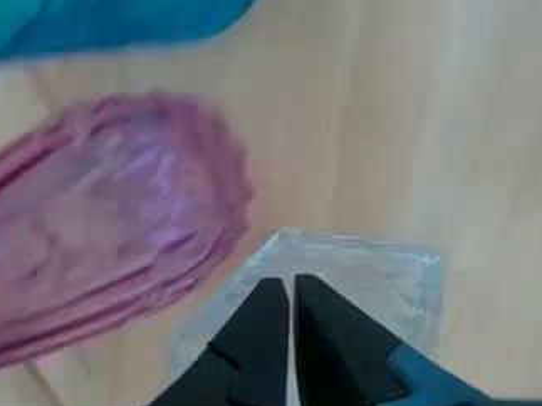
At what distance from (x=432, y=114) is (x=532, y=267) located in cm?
5.0

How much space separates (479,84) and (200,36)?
0.08 m

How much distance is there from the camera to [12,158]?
5.20 inches

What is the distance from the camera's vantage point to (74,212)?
0.13 meters

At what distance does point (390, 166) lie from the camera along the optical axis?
0.527 ft

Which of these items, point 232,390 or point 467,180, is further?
point 467,180

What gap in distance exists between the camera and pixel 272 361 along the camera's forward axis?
70mm

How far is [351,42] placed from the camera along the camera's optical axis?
15.4 centimetres

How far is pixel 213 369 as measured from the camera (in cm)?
6.7

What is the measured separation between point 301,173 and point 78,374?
0.22 meters

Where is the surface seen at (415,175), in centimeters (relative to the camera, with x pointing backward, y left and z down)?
(-15.9, -4.1, -0.8)

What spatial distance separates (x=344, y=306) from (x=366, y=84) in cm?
8.4

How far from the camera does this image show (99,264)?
0.14m

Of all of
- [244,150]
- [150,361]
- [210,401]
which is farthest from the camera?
[150,361]

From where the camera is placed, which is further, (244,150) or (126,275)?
(244,150)

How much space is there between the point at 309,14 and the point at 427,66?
1.40 inches

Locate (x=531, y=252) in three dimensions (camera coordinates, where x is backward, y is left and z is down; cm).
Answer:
(-15.3, -7.0, 1.4)

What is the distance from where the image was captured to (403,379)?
66 millimetres

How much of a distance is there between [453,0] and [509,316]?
0.290ft

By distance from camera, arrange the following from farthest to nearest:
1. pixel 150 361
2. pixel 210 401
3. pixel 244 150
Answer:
pixel 150 361 > pixel 244 150 > pixel 210 401

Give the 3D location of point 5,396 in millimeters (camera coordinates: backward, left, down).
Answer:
(-352, 178, 130)

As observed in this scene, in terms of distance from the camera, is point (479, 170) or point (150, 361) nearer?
point (479, 170)

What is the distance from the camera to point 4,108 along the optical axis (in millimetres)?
272
